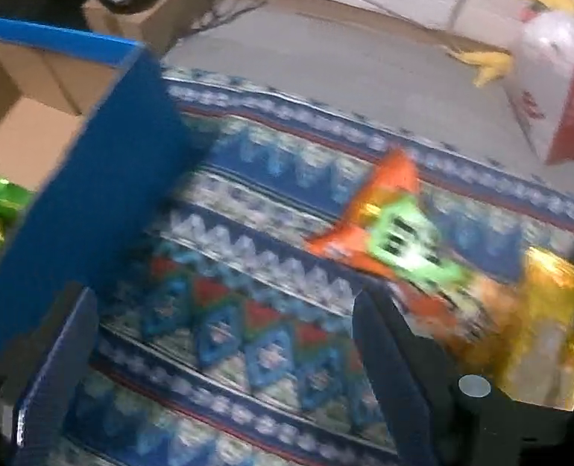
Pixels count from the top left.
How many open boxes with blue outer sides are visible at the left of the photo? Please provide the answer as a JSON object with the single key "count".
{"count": 1}
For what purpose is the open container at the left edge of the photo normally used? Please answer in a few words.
Holding or storing items
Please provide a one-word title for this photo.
Packets
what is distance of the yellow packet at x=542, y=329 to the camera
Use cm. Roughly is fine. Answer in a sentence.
I'd estimate 22 centimetres.
